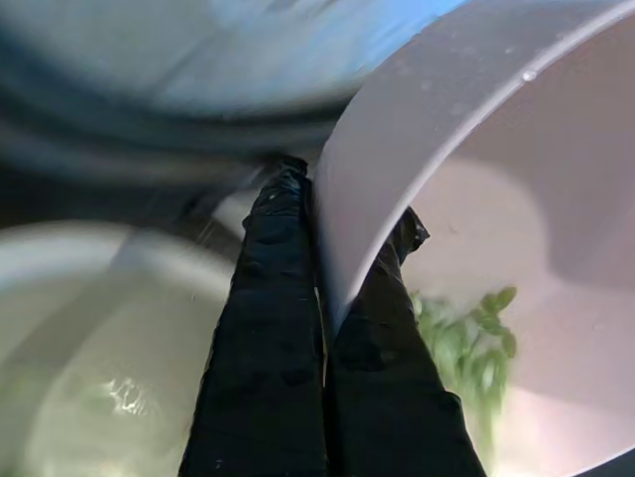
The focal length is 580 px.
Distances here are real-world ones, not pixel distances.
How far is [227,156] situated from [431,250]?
99 millimetres

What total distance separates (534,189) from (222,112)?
0.349ft

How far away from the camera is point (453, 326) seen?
0.527ft

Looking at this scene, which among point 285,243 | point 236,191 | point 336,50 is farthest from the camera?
point 236,191

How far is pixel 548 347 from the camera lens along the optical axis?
0.550 ft

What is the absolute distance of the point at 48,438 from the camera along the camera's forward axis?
256 mm

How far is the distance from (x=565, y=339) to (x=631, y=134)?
57 mm

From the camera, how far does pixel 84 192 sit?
20.3 centimetres

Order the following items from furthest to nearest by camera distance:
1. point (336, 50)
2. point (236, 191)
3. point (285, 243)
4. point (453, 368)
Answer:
point (236, 191) → point (336, 50) → point (453, 368) → point (285, 243)

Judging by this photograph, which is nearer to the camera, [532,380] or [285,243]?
[285,243]

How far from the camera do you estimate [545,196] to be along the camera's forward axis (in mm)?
165

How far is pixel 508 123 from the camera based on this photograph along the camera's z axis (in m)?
0.15

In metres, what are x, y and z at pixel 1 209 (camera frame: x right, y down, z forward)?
(-0.109, -0.010, 0.188)

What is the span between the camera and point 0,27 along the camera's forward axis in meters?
0.14

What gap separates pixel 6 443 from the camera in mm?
241

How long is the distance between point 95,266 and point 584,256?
0.16 m

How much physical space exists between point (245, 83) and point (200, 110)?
18 millimetres

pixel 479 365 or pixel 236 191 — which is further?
pixel 236 191

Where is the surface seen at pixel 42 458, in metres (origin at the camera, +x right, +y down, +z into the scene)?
(-0.126, 0.101, 0.251)

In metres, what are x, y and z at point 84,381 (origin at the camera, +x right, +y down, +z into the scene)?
(-0.110, 0.068, 0.262)

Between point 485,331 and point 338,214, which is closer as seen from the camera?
point 338,214

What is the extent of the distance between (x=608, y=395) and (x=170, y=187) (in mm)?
161

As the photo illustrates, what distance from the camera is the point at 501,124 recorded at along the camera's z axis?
0.500 ft
